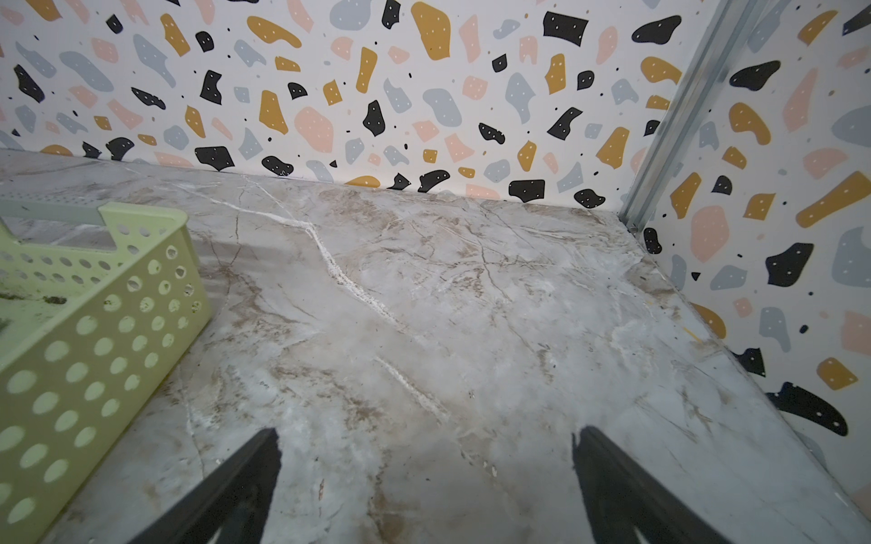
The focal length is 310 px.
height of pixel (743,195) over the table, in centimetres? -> It's 7.5 cm up.
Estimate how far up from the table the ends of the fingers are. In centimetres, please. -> The drop is 9.7 cm.
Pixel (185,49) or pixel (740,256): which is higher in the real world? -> It's pixel (185,49).
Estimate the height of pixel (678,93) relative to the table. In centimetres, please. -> Its height is 14.2 cm.
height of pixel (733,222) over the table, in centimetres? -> It's 5.0 cm up.
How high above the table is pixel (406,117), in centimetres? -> Its height is 8.3 cm.
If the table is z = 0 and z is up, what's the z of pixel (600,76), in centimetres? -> Its height is 15.1 cm.
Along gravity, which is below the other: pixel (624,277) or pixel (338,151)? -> Pixel (624,277) is lower.
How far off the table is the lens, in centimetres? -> The camera is at 19.4 cm.
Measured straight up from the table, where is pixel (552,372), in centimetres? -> Its height is 0.0 cm.
